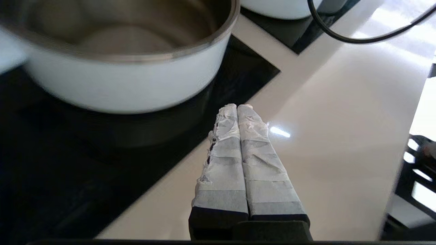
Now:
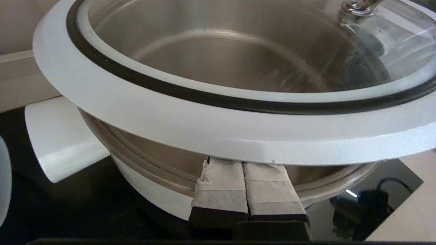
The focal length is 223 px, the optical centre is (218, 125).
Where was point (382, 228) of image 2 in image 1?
[254, 101]
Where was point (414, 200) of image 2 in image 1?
[276, 83]
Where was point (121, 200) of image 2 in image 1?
[49, 111]
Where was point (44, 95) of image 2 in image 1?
out of view
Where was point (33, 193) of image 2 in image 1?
out of view
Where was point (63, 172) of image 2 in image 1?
out of view
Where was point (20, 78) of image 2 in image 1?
out of view
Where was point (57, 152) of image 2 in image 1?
out of view
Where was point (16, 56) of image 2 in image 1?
out of view
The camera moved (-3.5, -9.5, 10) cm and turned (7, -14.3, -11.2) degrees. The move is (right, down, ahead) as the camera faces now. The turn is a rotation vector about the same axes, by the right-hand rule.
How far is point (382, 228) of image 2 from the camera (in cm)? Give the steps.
In image 1: (254, 101)
Lens distortion: small
Without the rotation = (254, 101) rotated by (-7, 14.3, 11.2) degrees = (316, 141)
Disparity in y = 141 - 228 = -87 px
Pixels from centre = 141 - 125 = 16 px
Depth = (focal length · move down - pixels from centre · move ahead) / disparity = (223 · (-9.5) - 16 · 10) / (-87) = (-2118.5 - 160) / (-87) = -2278.5 / (-87) = 26.2 cm
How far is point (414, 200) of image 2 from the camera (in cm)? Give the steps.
In image 1: (276, 83)
Lens distortion: small
Without the rotation = (276, 83) rotated by (-7, 14.3, 11.2) degrees = (345, 127)
Disparity in y = 127 - 200 = -73 px
Pixels from centre = 127 - 125 = 2 px
Depth = (focal length · move down - pixels from centre · move ahead) / disparity = (223 · (-9.5) - 2 · 10) / (-73) = (-2118.5 - 20) / (-73) = -2138.5 / (-73) = 29.3 cm
